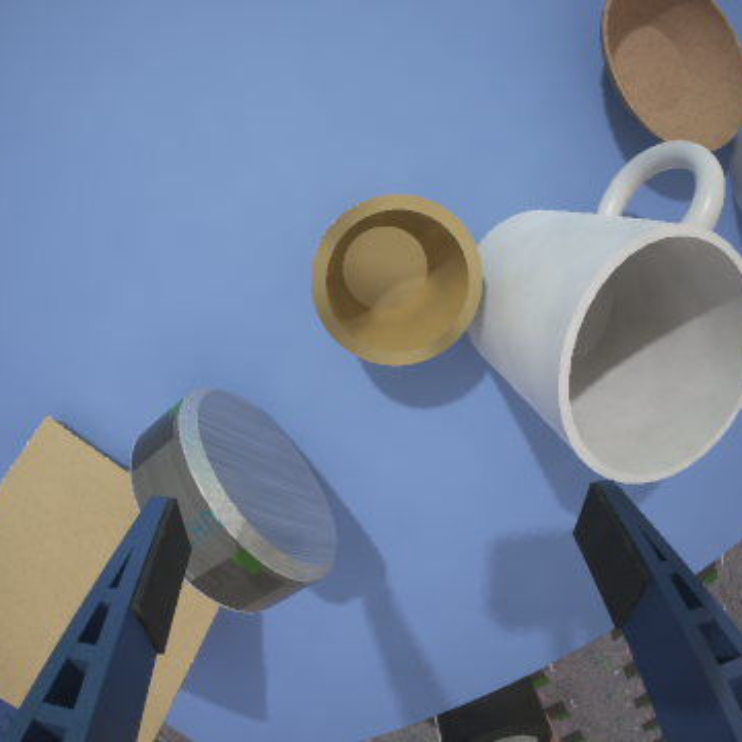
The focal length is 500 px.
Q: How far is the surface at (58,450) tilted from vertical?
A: 41 deg
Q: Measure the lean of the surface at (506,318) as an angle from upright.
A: 0 deg
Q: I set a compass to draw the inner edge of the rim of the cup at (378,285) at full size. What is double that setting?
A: 5 centimetres
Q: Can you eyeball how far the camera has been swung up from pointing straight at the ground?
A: 20 deg
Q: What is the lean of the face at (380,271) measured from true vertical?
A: 90 deg
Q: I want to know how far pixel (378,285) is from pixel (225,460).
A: 9 centimetres
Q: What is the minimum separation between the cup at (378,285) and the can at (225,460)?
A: 5 centimetres
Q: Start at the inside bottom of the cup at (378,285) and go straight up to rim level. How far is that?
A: 3 centimetres
